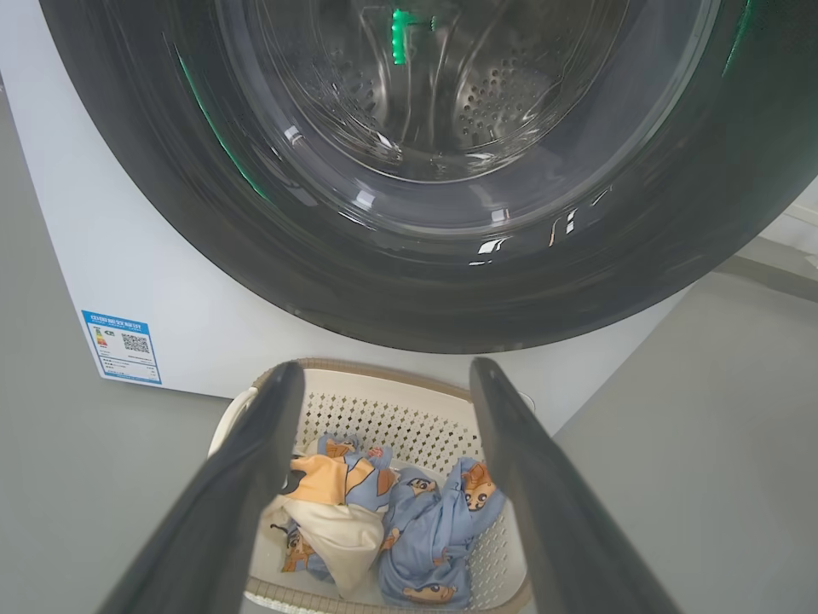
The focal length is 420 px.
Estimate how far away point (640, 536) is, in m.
0.524
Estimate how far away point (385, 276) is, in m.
0.342
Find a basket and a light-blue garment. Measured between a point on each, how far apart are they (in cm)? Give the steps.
Basket: at (408, 412), depth: about 48.2 cm
Light-blue garment: at (423, 561), depth: about 37.9 cm
Offset across the image: about 10.7 cm
Depth offset = 48.2 - 37.9 = 10.3 cm
Total distance = sqrt(offset across the image^2 + depth offset^2) = sqrt(10.7^2 + 10.3^2) = 14.9 cm
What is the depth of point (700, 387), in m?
0.782
